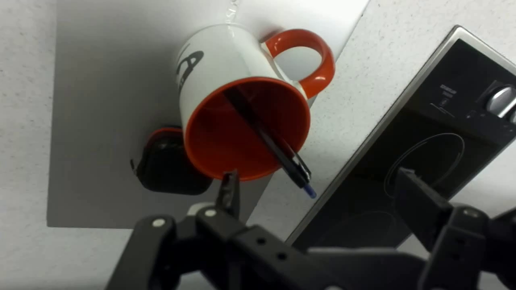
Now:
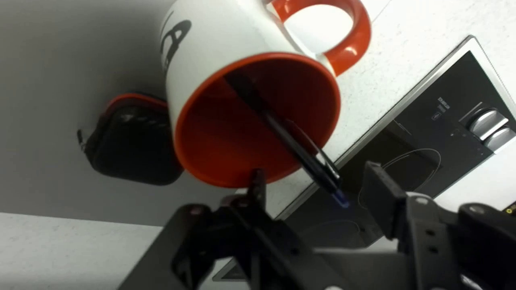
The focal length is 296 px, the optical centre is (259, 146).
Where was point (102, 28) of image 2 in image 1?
[137, 84]
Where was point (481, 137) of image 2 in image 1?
[499, 115]
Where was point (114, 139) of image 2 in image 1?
[156, 163]
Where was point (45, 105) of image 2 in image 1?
[106, 144]
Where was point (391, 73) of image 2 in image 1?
[384, 72]
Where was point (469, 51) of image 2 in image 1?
[459, 39]
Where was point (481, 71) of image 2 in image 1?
[479, 54]
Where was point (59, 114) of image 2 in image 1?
[116, 150]
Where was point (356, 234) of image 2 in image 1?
[393, 224]
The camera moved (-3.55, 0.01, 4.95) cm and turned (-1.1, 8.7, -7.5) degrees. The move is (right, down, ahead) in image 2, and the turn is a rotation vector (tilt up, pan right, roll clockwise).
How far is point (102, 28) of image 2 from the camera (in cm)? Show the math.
Same point in image 1: (137, 84)
Lens distortion: small
With the camera's turn undone = (137, 84) rotated by (1.1, -8.7, 7.5) degrees = (90, 53)
Parallax in y = 53 − 28 = 25 px
Pixels from centre = 53 − 146 = -93 px
Depth = (focal length × move down − pixels from centre × move ahead) / parallax = (296 × 0.01 − (-93) × 4.95) / 25 = (2.96 − (-460.35)) / 25 = 463.31 / 25 = 18.5 cm
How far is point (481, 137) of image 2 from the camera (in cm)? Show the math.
Same point in image 1: (499, 115)
Lens distortion: small
With the camera's turn undone = (499, 115) rotated by (1.1, -8.7, 7.5) degrees = (435, 138)
Parallax in x = 435 − 481 = -46 px
Pixels from centre = 435 − 259 = 176 px
Depth = (focal length × move right − pixels from centre × move ahead) / parallax = (296 × (-3.55) − 176 × 4.95) / (-46) = (-1050.8 − 871.2) / (-46) = -1922 / (-46) = 41.8 cm
